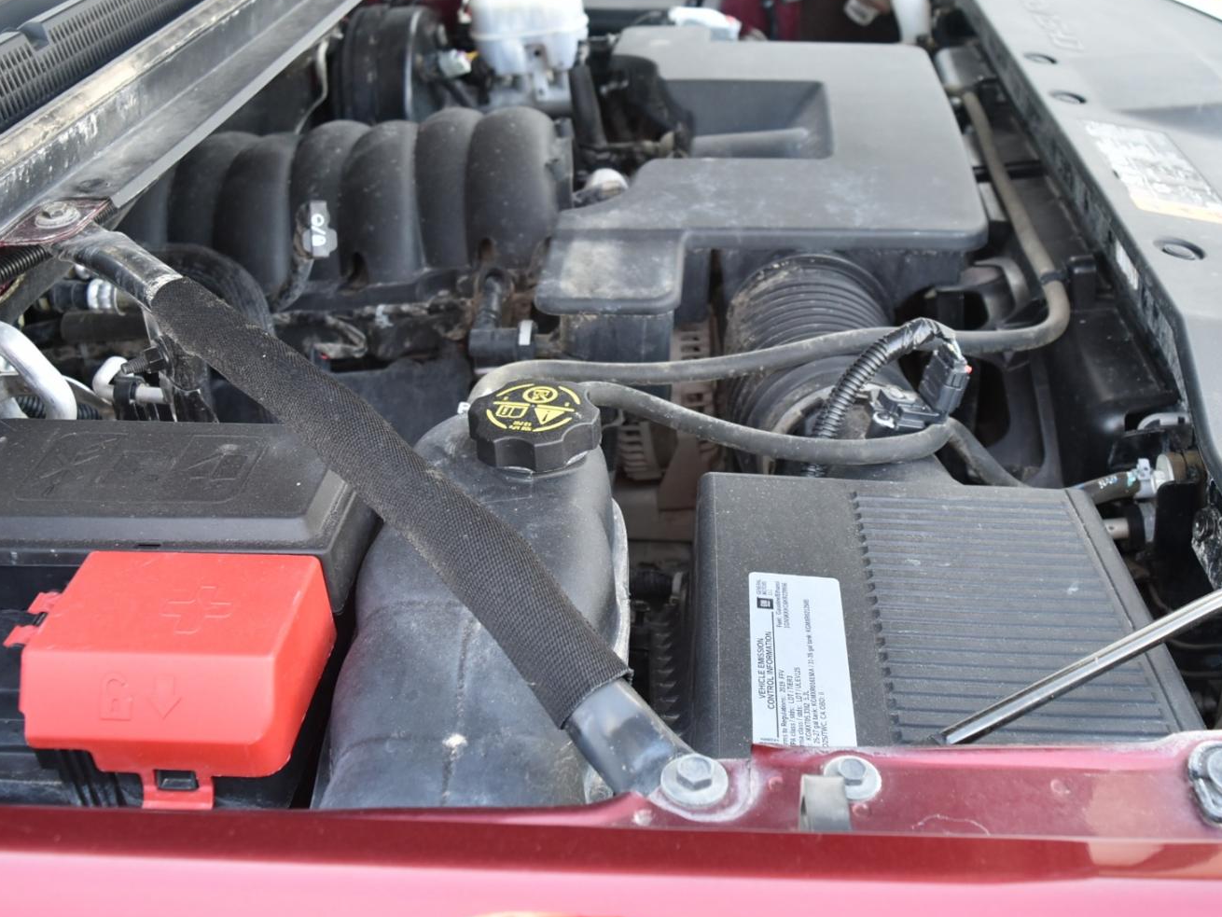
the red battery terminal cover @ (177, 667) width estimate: 15.1 centimetres
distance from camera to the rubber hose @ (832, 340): 104.7 centimetres
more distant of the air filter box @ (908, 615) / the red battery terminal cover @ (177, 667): The air filter box
